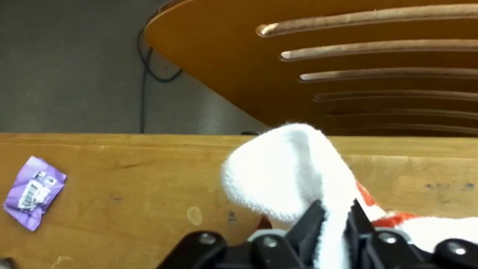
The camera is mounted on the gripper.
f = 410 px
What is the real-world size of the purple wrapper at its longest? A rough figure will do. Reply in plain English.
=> The span of the purple wrapper along its longest direction is 7 centimetres.
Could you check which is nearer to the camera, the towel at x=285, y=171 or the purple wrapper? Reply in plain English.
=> Looking at the towel at x=285, y=171 and the purple wrapper, the camera sits closer to the towel.
